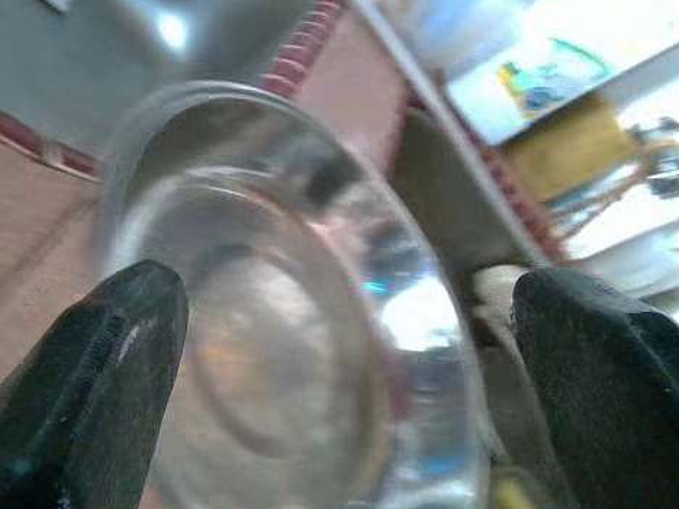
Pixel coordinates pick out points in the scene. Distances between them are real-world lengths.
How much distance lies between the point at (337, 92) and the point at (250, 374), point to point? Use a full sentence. Going straight from the point at (337, 92) to the point at (250, 374) covers 18.3 cm.
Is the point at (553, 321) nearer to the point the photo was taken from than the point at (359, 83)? Yep
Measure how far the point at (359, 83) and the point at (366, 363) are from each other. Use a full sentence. As the crow flies, the point at (359, 83) to the point at (366, 363) is 18.2 cm.
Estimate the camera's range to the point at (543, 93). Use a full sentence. The z-distance from the camera to the point at (543, 93) is 45.0 cm.
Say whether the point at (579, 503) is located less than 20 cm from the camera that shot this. Yep
